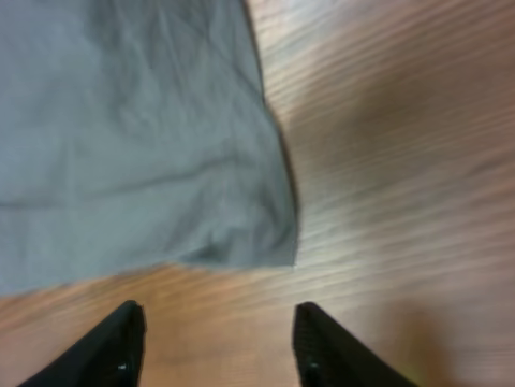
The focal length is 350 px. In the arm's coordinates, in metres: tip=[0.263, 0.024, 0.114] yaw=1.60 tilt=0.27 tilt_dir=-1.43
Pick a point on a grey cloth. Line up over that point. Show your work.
Grey cloth: pixel (82, 156)
Where the gripper would land: (277, 159)
Offset right in the image: about -0.136 m
Offset up in the image: about -0.013 m
Image right, in the arm's axes = (cos(yaw), sin(yaw)) = (cos(1.60), sin(1.60)) = (-0.029, 1.000)
Image up, in the arm's axes = (-sin(yaw), cos(yaw)) = (-1.000, -0.029)
Move = offset right * image right + offset up * image up = -0.136 * (-0.029, 1.000) + (-0.013) * (-1.000, -0.029) = (0.017, -0.136) m
Target = tip + move = (0.263, 0.024) + (0.017, -0.136) = (0.280, -0.112) m
Length of the move = sqrt(0.017^2 + (-0.136)^2) = 0.137 m
Lined up to begin with (within 0.02 m)? 0.137 >= 0.02, so no
